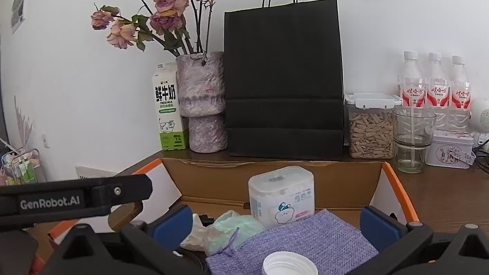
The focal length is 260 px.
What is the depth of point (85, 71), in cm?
80.7
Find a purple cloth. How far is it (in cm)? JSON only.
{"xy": [337, 247], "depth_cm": 21.2}
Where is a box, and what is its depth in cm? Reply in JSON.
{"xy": [173, 133], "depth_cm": 63.8}
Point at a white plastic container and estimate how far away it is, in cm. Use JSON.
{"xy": [283, 193], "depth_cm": 23.7}
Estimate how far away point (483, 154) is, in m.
0.45
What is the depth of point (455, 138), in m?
0.41
